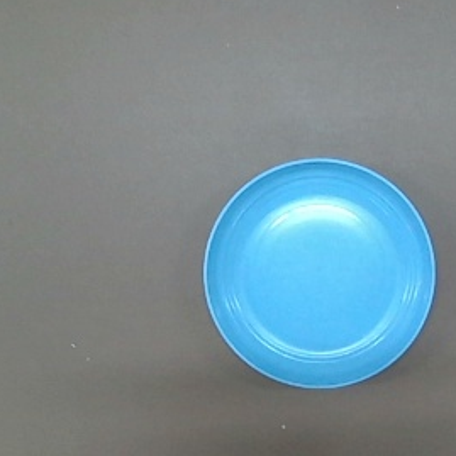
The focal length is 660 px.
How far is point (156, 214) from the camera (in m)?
0.590
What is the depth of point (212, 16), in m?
0.572
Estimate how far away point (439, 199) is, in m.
0.578
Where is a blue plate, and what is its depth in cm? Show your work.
Location: (322, 273)
Opposite edges: (204, 274), (436, 274)
Apparent span = 436 − 204 = 232 px
Physical span ≈ 19.9 cm
Depth = focal length × physical span / apparent span = 660 × 19.9 / 232 = 56.6 cm
